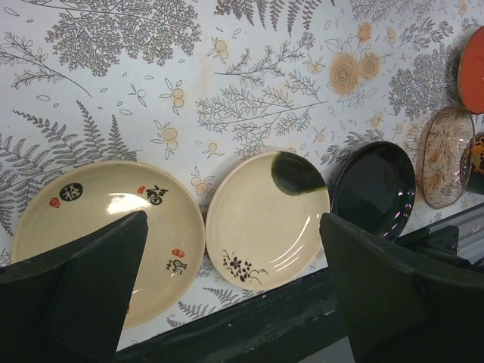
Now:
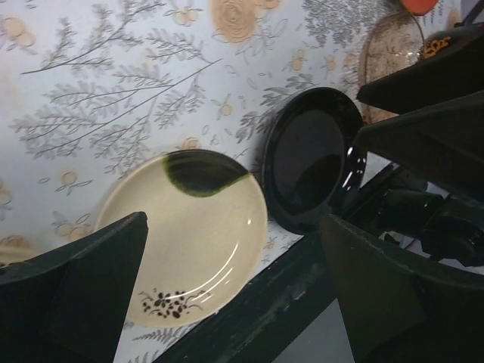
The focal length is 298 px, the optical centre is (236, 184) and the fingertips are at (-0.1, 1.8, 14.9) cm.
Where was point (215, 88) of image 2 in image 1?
[317, 120]
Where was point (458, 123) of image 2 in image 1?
out of view
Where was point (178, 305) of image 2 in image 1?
[244, 272]
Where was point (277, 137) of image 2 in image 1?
[347, 170]
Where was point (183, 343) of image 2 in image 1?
[233, 311]
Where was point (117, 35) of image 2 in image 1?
[272, 67]
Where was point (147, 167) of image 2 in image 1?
[261, 157]
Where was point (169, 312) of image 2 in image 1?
[238, 275]
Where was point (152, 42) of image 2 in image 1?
[290, 77]
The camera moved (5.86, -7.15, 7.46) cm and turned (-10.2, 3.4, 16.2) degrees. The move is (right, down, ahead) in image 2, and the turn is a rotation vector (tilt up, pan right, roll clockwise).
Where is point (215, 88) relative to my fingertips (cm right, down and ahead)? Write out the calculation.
Same point in image 1: (317, 120)
Lens distortion: small
Corrected for the turn = (317, 120) rotated by (10.2, -3.4, -16.2) degrees = (273, 44)
Shift in x = 273 - 215 = 58 px
Pixels from centre = 273 - 236 = 37 px
Depth = (focal length * move right - pixels from centre * move ahead) / shift = (298 * 5.86 - 37 * 7.46) / 58 = (1746.28 - 276.02) / 58 = 1470.26 / 58 = 25.3 cm
Right of the camera = (x - centre x) * depth / focal length = (215 - 236) * 25.3 / 298 = -1.8 cm
Down from the camera = (y - centre y) * depth / focal length = (88 - 184) * 25.3 / 298 = -8.2 cm
Offset = (right, down, depth) - fingertips = (-1.8, -8.2, 25.3) - (-0.1, 1.8, 14.9) = (-1.7, -10.0, 10.4) cm
Between the fingers? no
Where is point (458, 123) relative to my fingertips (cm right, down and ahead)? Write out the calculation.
Same point in image 1: out of view, so can't triangulate
Depth ≈ 16.1 cm
Right of the camera ≈ 12.2 cm
Down from the camera ≈ -3.3 cm
Offset = (right, down, depth) - fingertips = (12.2, -3.3, 16.1) - (-0.1, 1.8, 14.9) = (12.3, -5.1, 1.2) cm
Between the fingers? no
